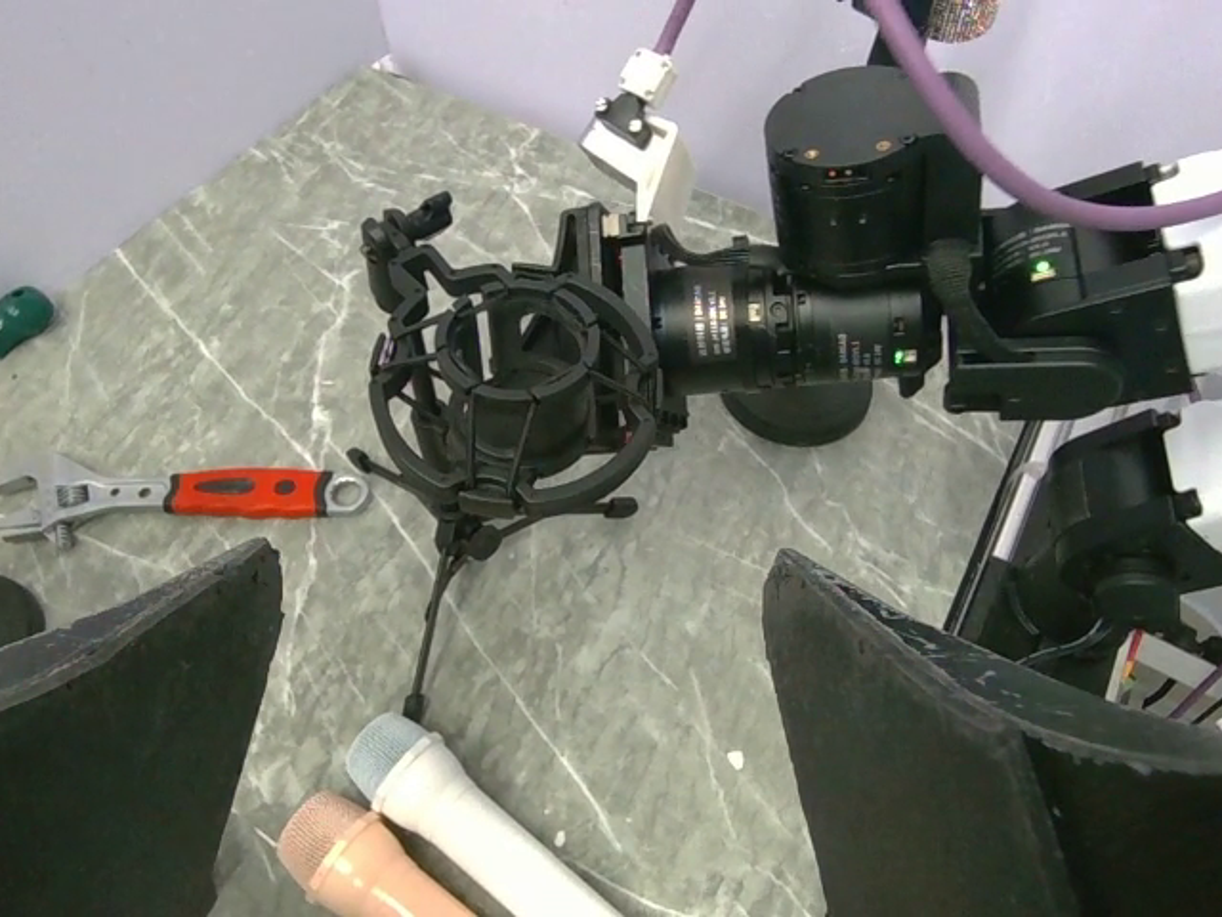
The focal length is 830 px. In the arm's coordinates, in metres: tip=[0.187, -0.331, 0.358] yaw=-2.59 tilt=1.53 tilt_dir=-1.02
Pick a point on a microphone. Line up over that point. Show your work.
Microphone: at (403, 765)
Where the gripper would land: (547, 880)
Error right in the image: about -0.072 m
Error up in the image: about 0.049 m
Image right, in the arm's axes = (cos(yaw), sin(yaw)) = (cos(-2.59), sin(-2.59)) = (-0.852, -0.524)
Image up, in the arm's axes = (-sin(yaw), cos(yaw)) = (0.524, -0.852)
Move = error right * image right + error up * image up = -0.072 * (-0.852, -0.524) + 0.049 * (0.524, -0.852) = (0.087, -0.004) m
Goal = tip + move = (0.187, -0.331) + (0.087, -0.004) = (0.274, -0.335) m
Length of the move = sqrt(0.087^2 + (-0.004)^2) = 0.087 m
Already lined up (within 0.02 m)? 0.087 >= 0.02, so no
